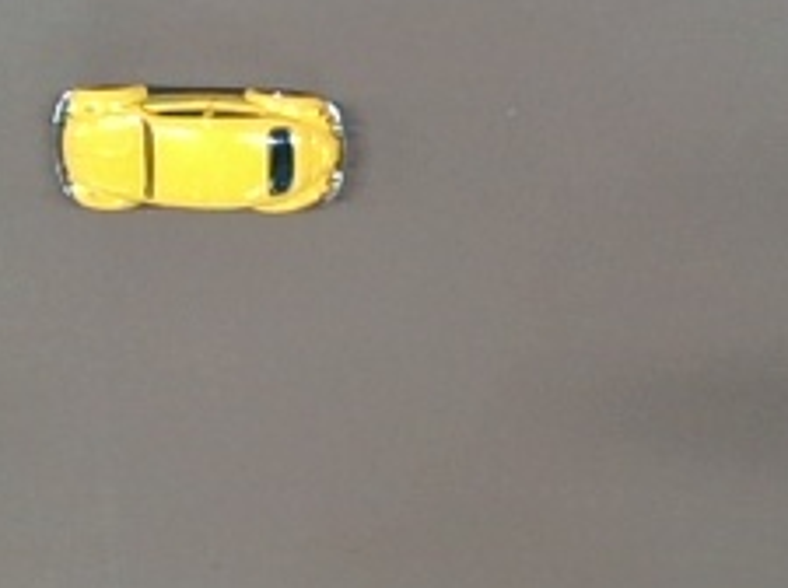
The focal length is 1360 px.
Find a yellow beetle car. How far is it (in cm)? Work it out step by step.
Location: (187, 148)
Opposite edges: (57, 145), (344, 151)
Apparent size = √((344 − 57)² + (151 − 145)²) = 287 px
True size ≈ 10.8 cm
Distance = focal length × true size ÷ apparent size = 1360 × 10.8 ÷ 287 = 51.2 cm
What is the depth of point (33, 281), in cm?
55.3
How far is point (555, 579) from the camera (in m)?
0.589
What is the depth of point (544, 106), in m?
0.528
